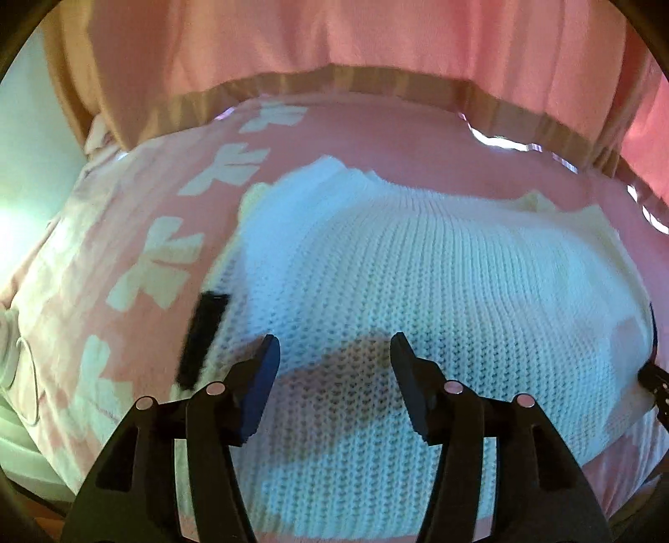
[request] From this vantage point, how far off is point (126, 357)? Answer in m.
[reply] I'd say 0.15 m.
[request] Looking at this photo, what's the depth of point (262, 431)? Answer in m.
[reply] About 0.10 m from the camera.
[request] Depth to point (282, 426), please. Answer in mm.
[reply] I'd say 99 mm.
